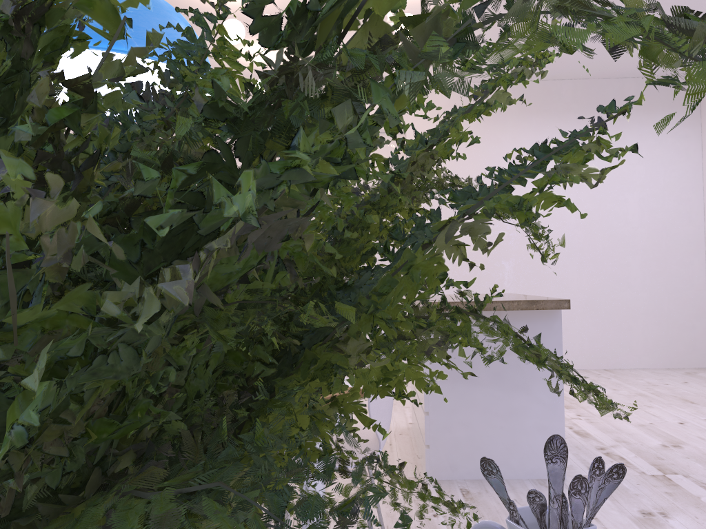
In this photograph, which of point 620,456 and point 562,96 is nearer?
point 620,456

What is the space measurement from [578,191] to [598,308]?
3.92 ft

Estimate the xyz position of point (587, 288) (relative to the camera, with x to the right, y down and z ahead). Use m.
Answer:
(2.35, 0.25, 6.13)

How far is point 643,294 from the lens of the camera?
611cm

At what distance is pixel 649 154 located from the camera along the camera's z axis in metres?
6.14

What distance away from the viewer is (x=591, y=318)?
6121mm

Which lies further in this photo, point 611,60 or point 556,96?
point 556,96

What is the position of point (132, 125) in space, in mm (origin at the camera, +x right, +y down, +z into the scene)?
(-85, -53, 235)

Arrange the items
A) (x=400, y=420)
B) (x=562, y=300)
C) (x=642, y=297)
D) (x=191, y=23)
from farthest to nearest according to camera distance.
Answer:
1. (x=642, y=297)
2. (x=191, y=23)
3. (x=400, y=420)
4. (x=562, y=300)

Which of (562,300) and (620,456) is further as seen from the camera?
(620,456)

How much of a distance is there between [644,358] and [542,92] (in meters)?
2.86

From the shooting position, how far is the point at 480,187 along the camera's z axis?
22 cm

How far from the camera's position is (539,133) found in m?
6.18

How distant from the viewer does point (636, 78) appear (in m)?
6.16

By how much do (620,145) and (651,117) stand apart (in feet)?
1.40

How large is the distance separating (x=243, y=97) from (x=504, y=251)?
20.1ft

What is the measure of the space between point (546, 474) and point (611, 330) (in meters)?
3.68

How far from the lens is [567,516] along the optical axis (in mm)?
490

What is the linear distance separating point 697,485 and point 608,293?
3604mm

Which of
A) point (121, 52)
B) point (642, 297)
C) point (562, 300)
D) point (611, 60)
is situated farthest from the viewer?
point (642, 297)

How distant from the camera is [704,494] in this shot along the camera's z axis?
2.61 m

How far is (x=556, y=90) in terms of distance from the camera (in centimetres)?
619

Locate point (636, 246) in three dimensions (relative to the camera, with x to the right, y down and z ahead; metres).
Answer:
(2.83, -0.18, 6.12)
